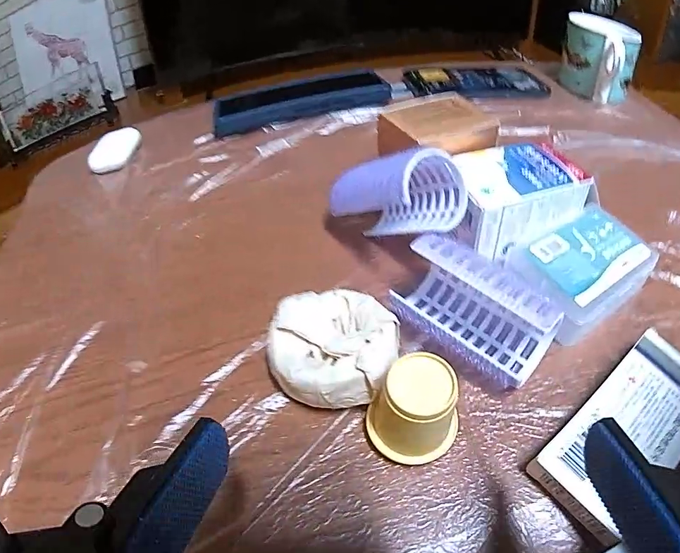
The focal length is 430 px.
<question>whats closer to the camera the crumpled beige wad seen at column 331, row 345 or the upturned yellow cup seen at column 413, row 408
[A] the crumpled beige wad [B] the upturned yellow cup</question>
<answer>[B]</answer>
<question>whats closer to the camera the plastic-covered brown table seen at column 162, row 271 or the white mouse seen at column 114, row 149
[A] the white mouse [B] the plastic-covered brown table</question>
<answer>[B]</answer>
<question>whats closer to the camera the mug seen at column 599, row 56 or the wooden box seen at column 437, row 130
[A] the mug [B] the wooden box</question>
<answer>[B]</answer>
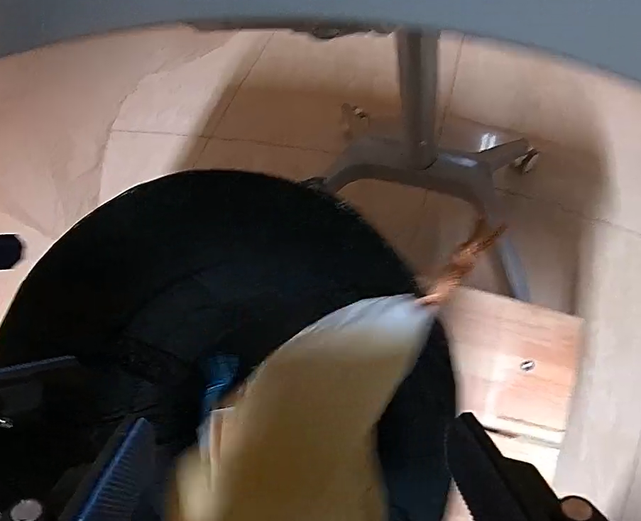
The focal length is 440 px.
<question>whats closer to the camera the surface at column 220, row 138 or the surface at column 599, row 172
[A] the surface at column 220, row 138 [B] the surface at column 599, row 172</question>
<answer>[B]</answer>
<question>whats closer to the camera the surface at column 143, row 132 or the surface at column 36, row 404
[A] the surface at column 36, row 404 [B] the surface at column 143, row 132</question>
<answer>[A]</answer>
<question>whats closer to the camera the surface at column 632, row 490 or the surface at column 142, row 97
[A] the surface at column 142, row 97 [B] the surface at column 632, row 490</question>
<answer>[B]</answer>
